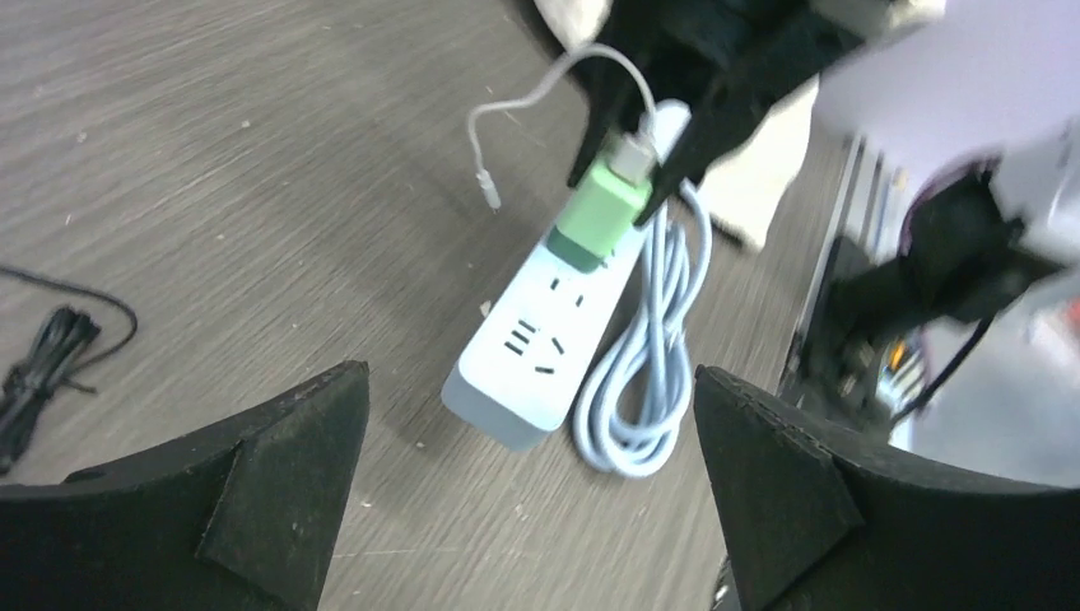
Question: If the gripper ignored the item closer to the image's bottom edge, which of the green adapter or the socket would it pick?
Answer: the green adapter

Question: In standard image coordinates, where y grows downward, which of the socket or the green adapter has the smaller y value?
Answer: the green adapter

